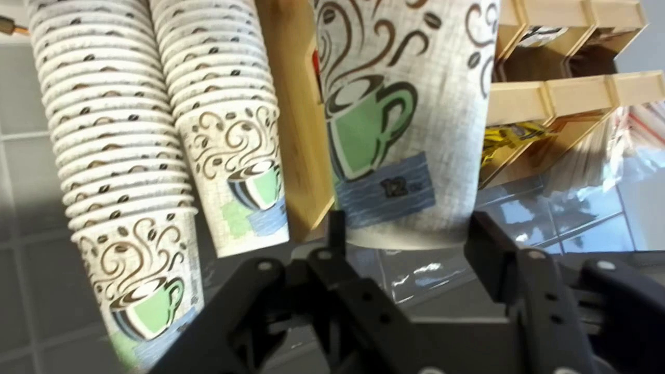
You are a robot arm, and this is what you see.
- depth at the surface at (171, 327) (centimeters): 27
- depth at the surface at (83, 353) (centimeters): 38
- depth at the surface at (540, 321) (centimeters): 9
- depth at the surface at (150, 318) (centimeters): 26
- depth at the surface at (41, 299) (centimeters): 37
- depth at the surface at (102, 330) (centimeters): 39
